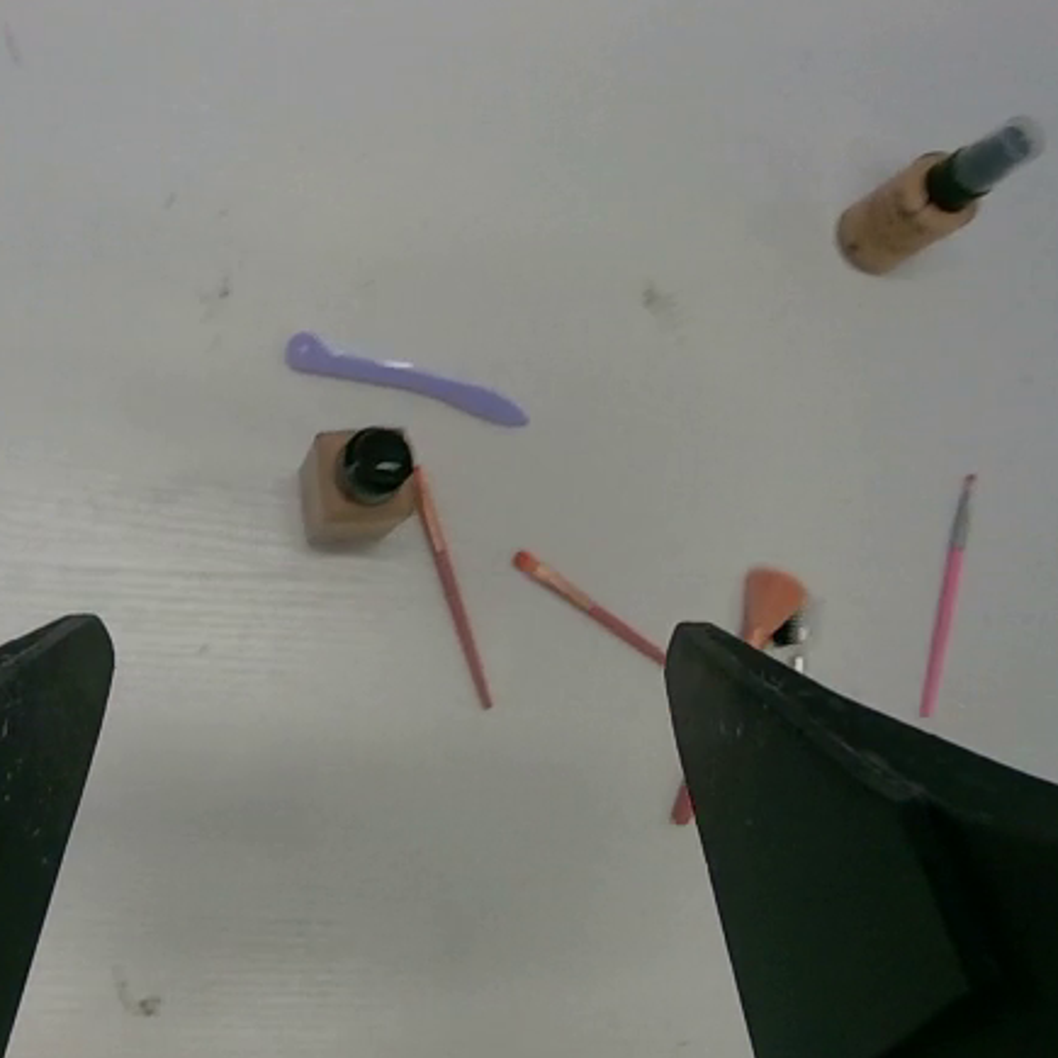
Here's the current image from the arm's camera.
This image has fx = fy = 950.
the tan bottle at (927, 203) real width (centimeters) ... 3.6
d(the tan bottle at (927, 203), the pink brush at (964, 502)) (centimeters) ... 14.1
